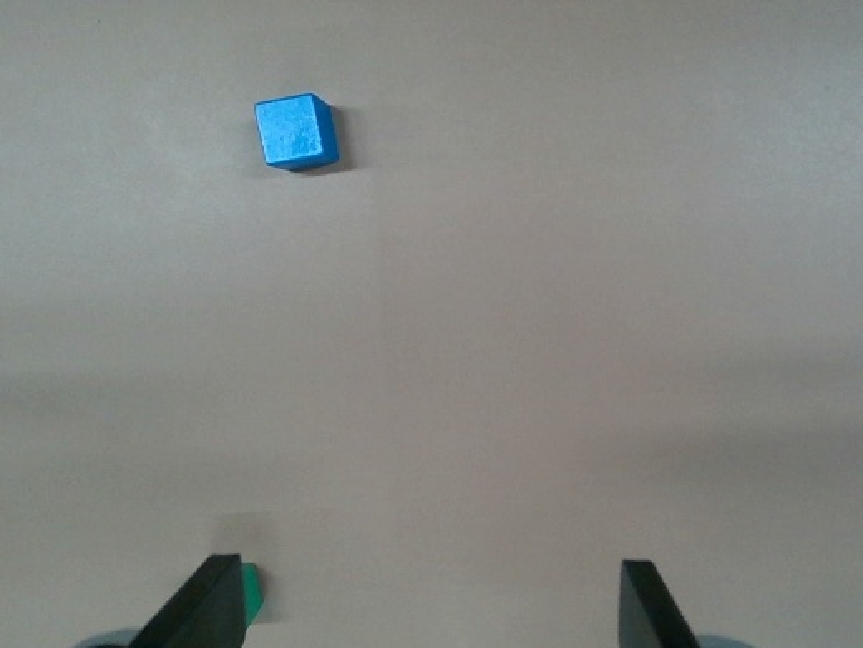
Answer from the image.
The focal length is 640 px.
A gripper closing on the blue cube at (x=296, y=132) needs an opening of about 0.06 metres.
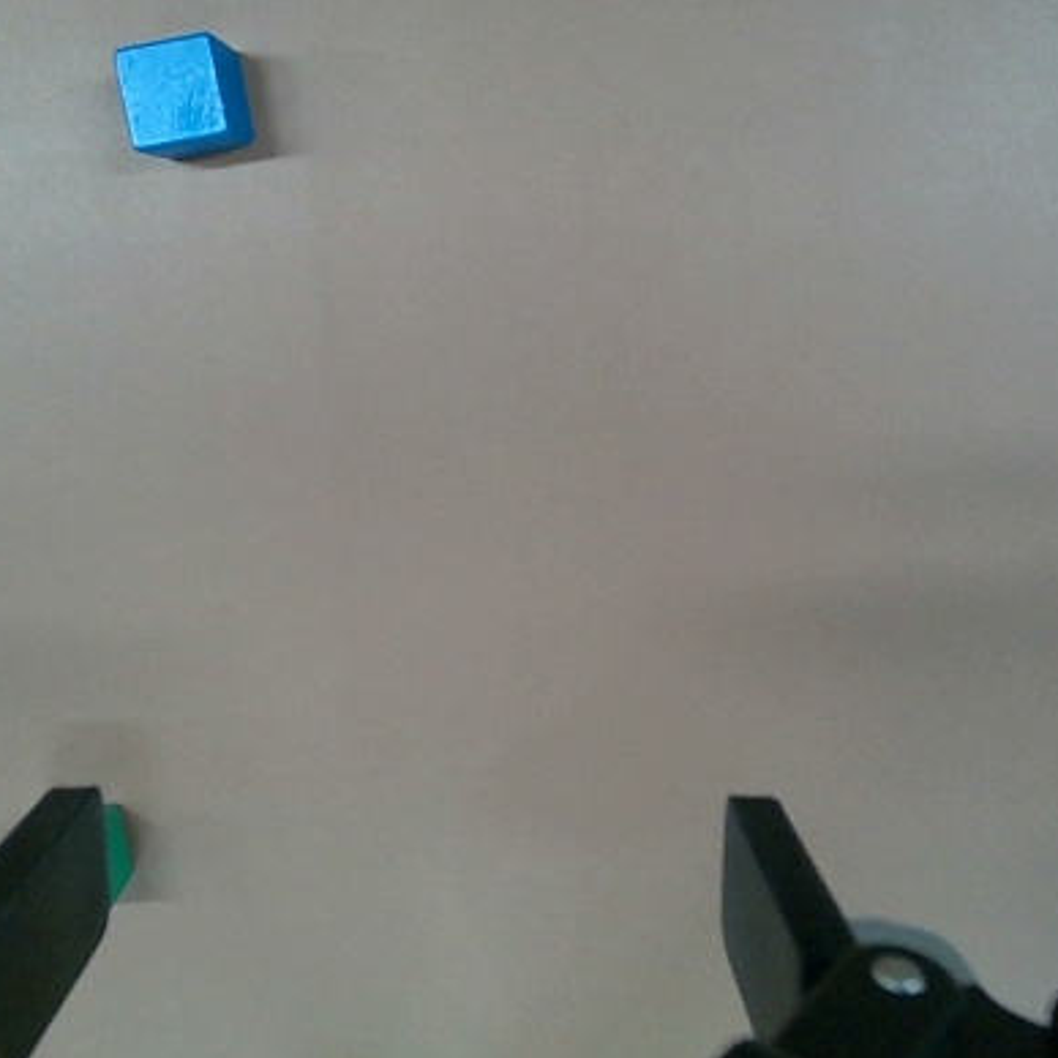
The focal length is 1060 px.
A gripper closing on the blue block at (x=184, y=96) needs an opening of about 0.06 metres.
